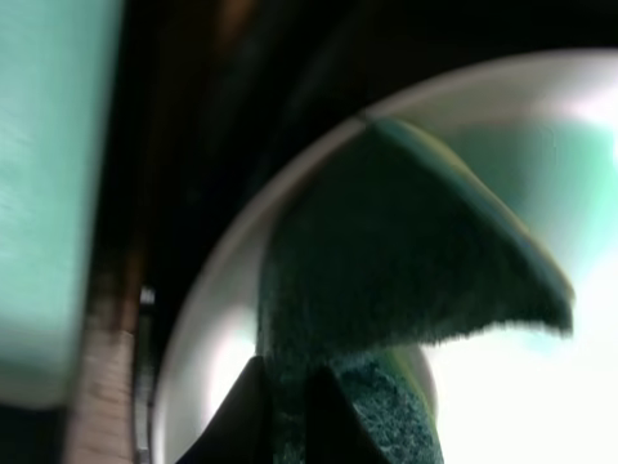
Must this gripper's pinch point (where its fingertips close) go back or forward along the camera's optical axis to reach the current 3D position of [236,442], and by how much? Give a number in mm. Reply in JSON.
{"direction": "back", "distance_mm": 36}

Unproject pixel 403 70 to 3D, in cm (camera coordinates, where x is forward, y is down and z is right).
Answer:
(9.9, -3.8, 2.2)

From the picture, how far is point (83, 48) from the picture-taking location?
0.305 feet

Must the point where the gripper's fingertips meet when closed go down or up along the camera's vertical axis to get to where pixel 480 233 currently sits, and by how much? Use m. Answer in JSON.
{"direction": "up", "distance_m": 0.033}

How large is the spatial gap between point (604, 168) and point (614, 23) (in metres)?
0.033

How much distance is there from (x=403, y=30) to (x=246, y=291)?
71 millimetres

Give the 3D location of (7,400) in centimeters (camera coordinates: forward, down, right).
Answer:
(11.0, 4.6, -8.3)

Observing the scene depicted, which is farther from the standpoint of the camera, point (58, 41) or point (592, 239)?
point (592, 239)

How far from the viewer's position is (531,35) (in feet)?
0.325

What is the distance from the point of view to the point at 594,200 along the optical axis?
110 millimetres

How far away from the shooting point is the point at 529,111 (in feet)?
0.337

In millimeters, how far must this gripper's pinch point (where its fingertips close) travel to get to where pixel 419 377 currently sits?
40

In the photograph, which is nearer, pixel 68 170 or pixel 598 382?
pixel 68 170

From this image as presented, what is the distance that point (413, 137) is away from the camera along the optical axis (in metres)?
0.100

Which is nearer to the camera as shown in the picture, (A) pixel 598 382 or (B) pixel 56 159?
(B) pixel 56 159

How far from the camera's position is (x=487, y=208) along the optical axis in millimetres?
105

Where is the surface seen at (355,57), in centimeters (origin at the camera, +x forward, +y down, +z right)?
(9.8, -4.0, 1.1)

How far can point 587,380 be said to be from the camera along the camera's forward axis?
0.397 ft

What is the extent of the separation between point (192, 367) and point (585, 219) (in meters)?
0.107

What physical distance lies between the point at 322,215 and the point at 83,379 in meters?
0.080

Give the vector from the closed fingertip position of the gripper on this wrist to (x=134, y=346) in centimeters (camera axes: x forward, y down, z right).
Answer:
(1.5, -0.3, -4.1)

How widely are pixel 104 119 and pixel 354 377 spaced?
0.085 metres

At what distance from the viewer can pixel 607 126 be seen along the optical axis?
0.104m

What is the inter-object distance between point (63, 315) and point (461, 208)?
0.342ft

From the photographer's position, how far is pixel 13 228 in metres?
0.100
